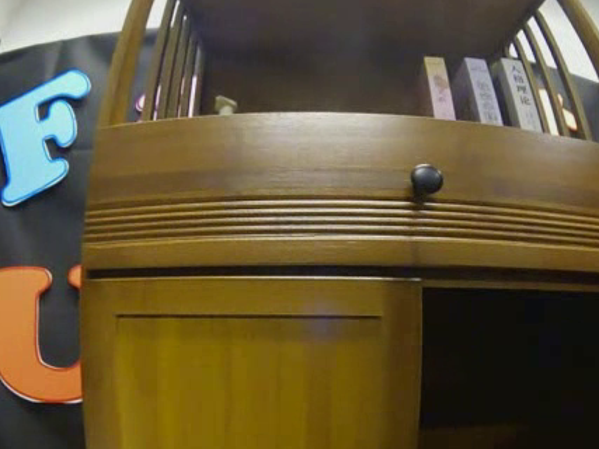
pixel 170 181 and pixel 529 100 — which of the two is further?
pixel 529 100

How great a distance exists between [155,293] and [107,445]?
14.7cm

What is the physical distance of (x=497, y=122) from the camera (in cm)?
60.9

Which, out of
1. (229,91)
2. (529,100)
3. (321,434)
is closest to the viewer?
(321,434)

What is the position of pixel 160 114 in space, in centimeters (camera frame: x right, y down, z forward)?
(-17.5, -17.1, 55.5)

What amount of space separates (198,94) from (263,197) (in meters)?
0.508

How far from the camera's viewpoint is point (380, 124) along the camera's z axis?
0.361m

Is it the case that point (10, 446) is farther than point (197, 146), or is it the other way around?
point (10, 446)

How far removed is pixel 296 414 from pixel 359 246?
153 mm

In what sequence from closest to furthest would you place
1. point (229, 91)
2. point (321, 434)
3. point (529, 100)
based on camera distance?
point (321, 434)
point (529, 100)
point (229, 91)

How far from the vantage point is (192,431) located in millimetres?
300

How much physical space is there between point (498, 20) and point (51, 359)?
109.0cm

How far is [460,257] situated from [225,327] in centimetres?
19.0

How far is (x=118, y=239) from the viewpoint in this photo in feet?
1.077

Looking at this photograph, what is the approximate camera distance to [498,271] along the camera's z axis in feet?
1.114

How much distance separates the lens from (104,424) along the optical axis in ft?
0.969

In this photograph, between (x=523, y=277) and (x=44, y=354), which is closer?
(x=523, y=277)

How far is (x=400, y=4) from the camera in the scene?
66.2cm

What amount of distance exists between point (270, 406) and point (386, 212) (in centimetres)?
19.0

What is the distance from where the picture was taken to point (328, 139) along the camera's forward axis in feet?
1.163

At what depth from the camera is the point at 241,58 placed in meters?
0.777

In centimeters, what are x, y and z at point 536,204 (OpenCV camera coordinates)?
(20.0, -3.1, 35.0)

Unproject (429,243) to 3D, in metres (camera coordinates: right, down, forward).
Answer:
(0.100, 0.013, 0.336)
